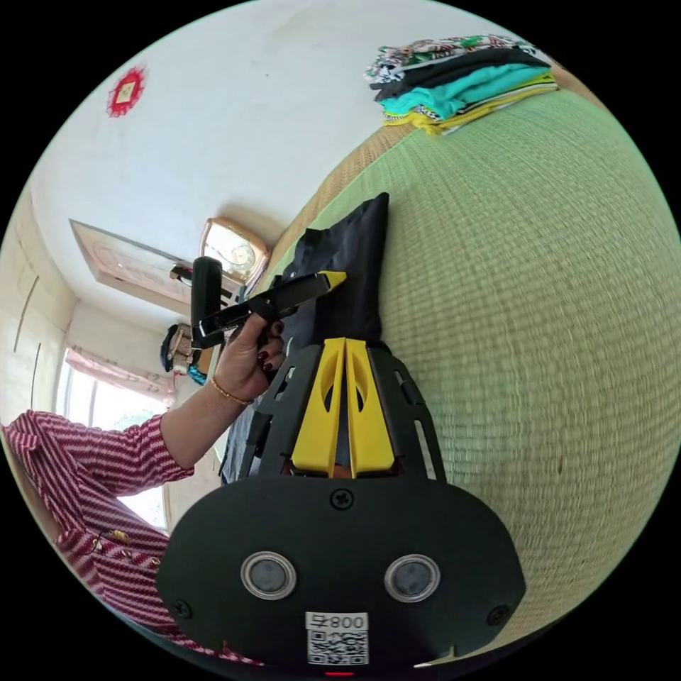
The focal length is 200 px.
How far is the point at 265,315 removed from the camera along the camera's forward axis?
20.7cm
